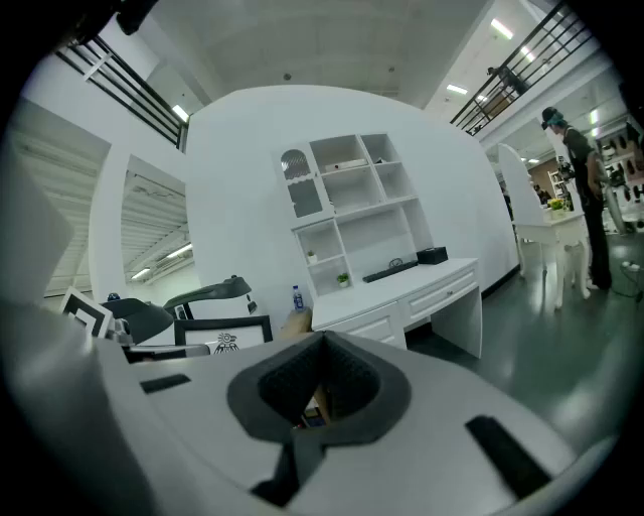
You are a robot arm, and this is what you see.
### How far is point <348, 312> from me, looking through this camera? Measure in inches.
~25.1 in

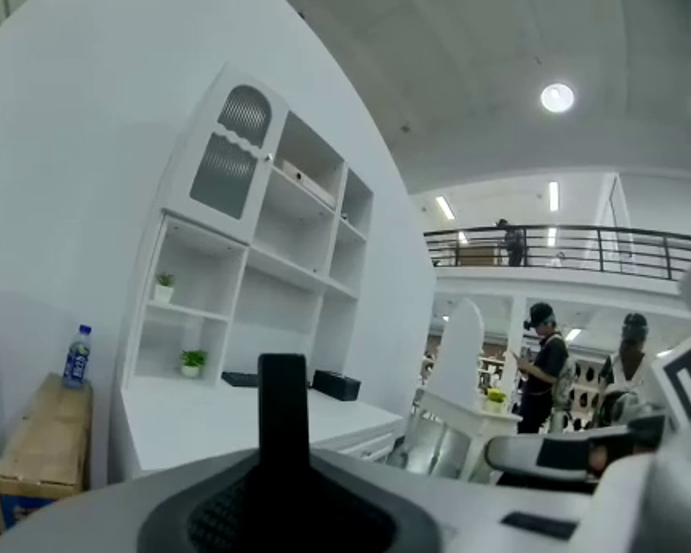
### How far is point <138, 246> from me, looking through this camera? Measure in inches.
~27.0 in

